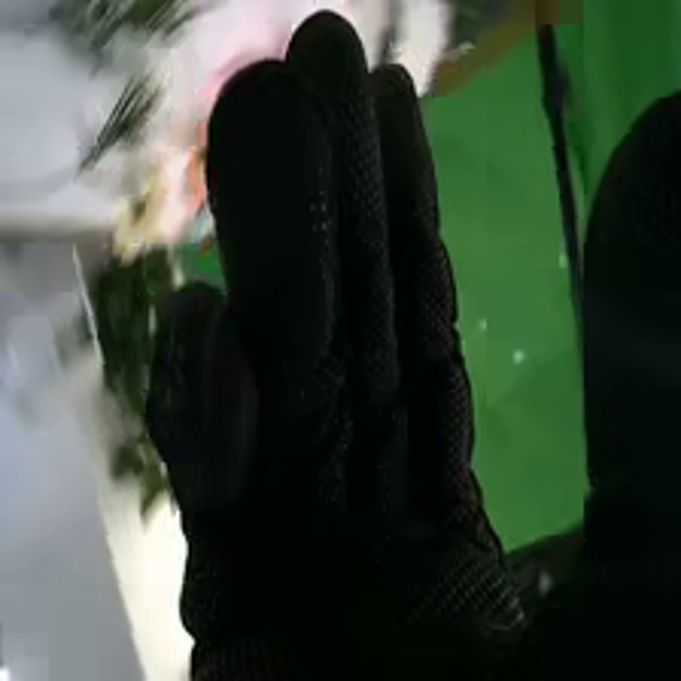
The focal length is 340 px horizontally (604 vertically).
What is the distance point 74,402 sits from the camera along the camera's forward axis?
2.315 m

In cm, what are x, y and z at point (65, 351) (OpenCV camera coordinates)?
(-189.4, 5.0, 231.3)

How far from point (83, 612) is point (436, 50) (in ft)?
10.077

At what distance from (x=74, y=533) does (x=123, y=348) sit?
2.554 feet

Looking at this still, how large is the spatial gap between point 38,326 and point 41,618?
1.153 meters

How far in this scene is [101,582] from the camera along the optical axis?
2.375m

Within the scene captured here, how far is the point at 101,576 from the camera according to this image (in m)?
2.372

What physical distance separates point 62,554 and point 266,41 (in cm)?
302.5

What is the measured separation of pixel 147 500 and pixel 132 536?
22.7 centimetres

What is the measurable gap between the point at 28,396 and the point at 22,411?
0.239 feet

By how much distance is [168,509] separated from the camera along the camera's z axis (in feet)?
9.699

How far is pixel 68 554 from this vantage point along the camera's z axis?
2353 mm

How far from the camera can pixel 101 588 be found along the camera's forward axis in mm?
2378

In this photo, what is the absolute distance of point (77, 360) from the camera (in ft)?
7.819

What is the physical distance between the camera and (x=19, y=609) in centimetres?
236.5

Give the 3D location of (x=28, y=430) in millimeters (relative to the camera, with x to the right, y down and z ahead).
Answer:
(-2112, 348, 2283)

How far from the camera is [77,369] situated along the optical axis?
2372 millimetres

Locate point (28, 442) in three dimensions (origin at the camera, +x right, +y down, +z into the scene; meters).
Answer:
(-2.118, 0.395, 2.290)
